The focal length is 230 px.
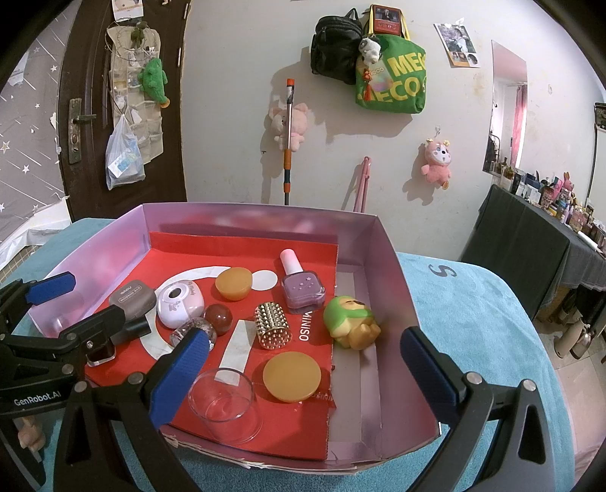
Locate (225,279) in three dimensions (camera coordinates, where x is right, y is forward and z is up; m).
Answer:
(-0.077, 0.221, -0.016)

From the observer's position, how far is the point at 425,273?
0.27 meters

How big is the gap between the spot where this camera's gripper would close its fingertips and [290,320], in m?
0.07

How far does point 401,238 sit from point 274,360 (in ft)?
4.20

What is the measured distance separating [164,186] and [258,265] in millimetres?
1178

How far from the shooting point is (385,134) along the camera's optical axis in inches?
38.03

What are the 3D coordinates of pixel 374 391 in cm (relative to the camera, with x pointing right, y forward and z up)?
(5.2, 14.5, -9.4)

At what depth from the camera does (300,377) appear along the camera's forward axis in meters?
0.14

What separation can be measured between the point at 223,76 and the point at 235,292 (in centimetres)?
127.6

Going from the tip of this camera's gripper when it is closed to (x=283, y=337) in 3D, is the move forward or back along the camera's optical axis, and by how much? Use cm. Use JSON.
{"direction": "forward", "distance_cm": 4.1}

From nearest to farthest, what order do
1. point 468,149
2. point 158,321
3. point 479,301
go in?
point 158,321 → point 479,301 → point 468,149

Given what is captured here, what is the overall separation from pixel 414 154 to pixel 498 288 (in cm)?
98.9

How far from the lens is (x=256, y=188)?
1239mm

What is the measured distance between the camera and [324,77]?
850 millimetres

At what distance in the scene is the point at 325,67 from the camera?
2.448 feet

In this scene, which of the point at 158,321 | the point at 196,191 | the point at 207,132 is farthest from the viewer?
the point at 196,191

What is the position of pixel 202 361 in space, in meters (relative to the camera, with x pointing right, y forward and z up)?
(-0.048, 0.095, -0.047)

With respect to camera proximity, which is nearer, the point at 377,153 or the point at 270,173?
the point at 377,153

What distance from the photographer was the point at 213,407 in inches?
4.99

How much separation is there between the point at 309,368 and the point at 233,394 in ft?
0.19

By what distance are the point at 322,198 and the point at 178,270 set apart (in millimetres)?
1054

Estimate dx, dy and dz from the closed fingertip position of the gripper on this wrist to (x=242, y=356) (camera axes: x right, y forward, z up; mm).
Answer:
(-48, 37, -36)

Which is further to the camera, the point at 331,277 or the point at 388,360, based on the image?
the point at 331,277

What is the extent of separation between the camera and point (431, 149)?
89.6 centimetres

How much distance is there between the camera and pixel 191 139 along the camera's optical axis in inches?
43.72

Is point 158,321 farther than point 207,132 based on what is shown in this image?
No

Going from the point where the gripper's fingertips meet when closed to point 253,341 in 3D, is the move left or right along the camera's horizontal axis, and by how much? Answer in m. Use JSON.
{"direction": "left", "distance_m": 0.042}
